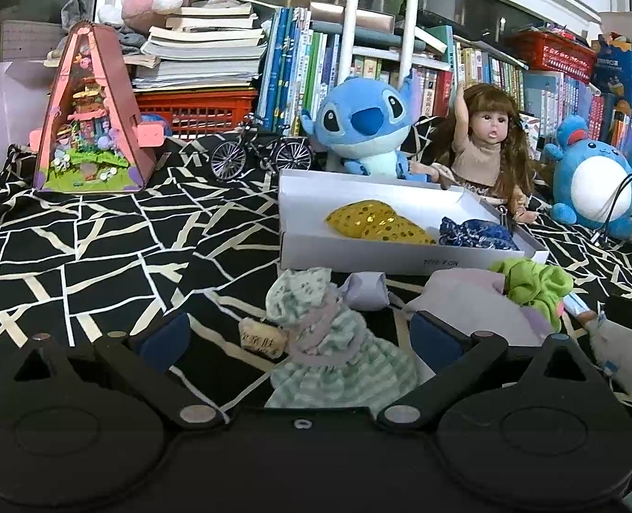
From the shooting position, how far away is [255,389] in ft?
0.610

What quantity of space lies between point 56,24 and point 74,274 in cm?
54.3

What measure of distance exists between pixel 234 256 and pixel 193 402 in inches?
9.92

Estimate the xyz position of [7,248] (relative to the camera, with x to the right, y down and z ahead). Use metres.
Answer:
(-0.312, 0.000, 0.250)

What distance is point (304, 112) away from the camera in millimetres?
559

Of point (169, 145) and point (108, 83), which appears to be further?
point (169, 145)

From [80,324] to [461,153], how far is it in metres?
0.599

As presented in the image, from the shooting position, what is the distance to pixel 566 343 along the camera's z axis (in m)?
0.077

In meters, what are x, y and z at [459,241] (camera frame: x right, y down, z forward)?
(0.158, -0.015, 0.360)

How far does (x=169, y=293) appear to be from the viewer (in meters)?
0.249

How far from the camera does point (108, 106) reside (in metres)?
0.375

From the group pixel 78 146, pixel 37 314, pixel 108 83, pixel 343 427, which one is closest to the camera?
pixel 343 427

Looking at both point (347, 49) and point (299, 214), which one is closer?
point (299, 214)

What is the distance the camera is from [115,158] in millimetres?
407

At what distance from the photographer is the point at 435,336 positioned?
0.116 meters

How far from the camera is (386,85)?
46.9cm

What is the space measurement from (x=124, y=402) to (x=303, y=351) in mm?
127

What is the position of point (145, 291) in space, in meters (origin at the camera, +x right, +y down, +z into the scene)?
(-0.130, 0.029, 0.245)

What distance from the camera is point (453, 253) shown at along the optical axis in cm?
31.1

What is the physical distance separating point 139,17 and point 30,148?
301 mm

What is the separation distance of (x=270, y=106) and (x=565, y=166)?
1.911ft

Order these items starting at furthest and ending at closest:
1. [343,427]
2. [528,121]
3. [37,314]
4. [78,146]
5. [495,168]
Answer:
1. [528,121]
2. [495,168]
3. [78,146]
4. [37,314]
5. [343,427]
